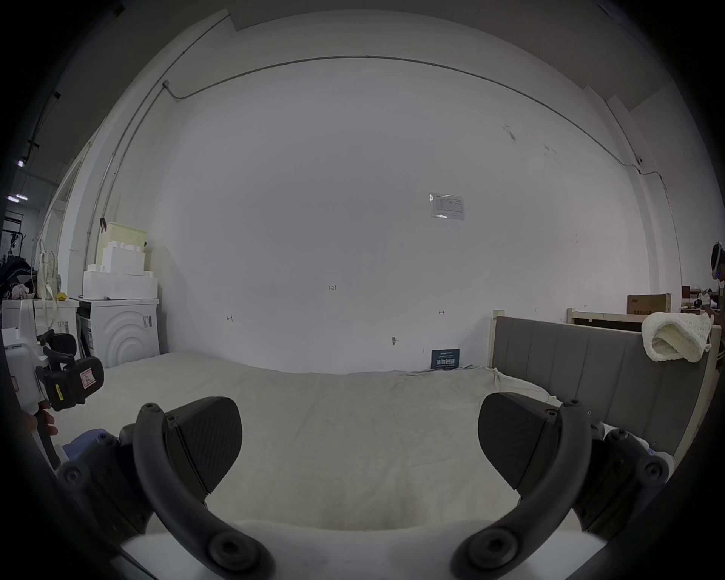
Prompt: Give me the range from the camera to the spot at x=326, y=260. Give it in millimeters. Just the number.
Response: 1166

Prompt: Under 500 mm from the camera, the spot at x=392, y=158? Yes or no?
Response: No

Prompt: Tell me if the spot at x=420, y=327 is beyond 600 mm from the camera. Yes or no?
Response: Yes

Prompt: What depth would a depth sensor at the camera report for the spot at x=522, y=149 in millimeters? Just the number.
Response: 1195

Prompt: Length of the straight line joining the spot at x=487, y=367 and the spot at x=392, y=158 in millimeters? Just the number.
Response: 1420

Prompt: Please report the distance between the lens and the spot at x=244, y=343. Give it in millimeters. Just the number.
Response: 1141

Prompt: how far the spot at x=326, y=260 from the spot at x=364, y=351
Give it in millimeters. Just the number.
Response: 542

